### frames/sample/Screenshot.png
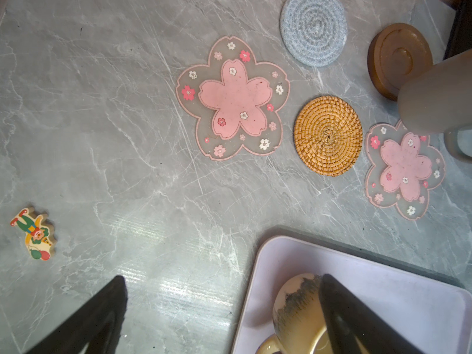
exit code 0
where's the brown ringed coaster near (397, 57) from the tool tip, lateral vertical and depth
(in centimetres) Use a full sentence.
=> The gripper-frame move from the fingertips to the brown ringed coaster near (397, 57) is 27 centimeters to the right, 10 centimeters up and 29 centimeters forward.
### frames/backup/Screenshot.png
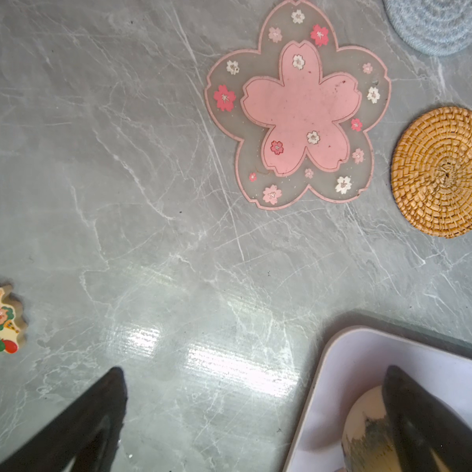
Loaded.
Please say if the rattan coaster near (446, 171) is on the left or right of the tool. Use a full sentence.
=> Compared with the jaws, the rattan coaster near (446, 171) is off to the right.
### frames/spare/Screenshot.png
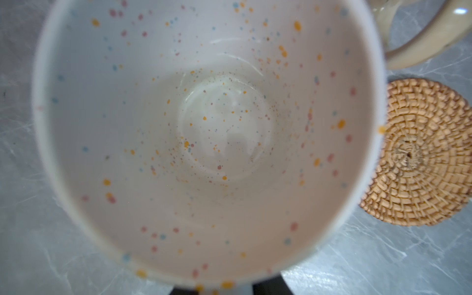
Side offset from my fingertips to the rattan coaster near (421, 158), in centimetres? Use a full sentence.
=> Relative to the jaws, the side-to-side position of the rattan coaster near (421, 158) is 15 centimeters to the right.
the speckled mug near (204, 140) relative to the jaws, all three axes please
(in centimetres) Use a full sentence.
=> Relative to the jaws and in their own frame, the speckled mug near (204, 140) is 2 centimeters to the left, 3 centimeters up and 5 centimeters forward.
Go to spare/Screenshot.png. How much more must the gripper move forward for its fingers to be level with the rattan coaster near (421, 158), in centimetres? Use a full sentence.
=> Along the gripper's pointing direction, the rattan coaster near (421, 158) lies ahead of the fingertips by 5 centimeters.
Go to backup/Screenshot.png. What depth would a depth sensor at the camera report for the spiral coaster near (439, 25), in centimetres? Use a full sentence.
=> The spiral coaster near (439, 25) has a depth from the camera of 22 centimeters.
